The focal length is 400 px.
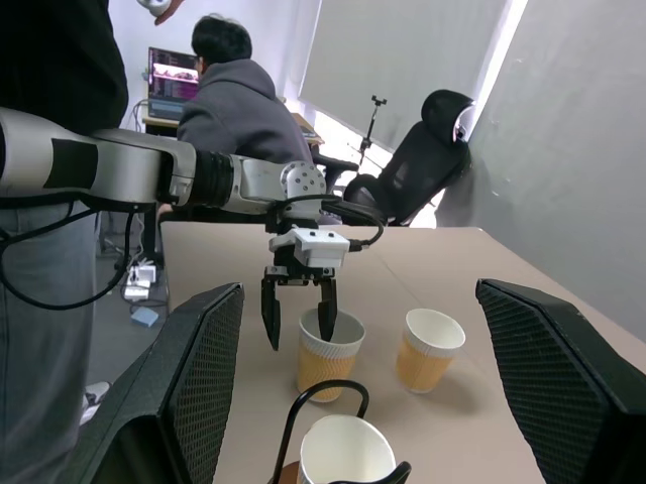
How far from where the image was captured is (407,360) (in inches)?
18.48

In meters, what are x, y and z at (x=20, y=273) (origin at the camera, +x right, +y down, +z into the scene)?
(-0.439, 0.044, 0.579)

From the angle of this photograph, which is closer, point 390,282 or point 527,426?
point 527,426

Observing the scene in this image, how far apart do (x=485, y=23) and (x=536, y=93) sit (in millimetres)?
324

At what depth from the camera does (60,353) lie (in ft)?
2.208

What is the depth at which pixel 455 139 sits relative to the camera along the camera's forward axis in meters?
1.204

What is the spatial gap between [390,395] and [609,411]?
16.93 inches

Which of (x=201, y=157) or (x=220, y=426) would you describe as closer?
(x=220, y=426)

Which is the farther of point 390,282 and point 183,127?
point 183,127

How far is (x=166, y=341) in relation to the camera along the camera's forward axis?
0.237 feet

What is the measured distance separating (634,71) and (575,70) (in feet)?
0.387

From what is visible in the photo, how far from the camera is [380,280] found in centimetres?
68.6

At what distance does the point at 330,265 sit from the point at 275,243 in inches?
2.88

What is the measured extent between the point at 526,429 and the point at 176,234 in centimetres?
66.9

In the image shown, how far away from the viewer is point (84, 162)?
338mm

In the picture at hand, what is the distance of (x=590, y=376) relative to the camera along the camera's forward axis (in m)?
0.065

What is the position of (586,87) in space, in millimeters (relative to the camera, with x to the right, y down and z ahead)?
(634, -371, 924)

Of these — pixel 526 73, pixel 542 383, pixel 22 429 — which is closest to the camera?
pixel 542 383

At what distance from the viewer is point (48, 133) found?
31.2 cm

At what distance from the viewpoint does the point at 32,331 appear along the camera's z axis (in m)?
0.622

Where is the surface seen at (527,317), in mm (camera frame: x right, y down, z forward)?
(43, 15, 82)

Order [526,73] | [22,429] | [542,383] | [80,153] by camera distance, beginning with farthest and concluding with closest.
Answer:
[526,73], [22,429], [80,153], [542,383]
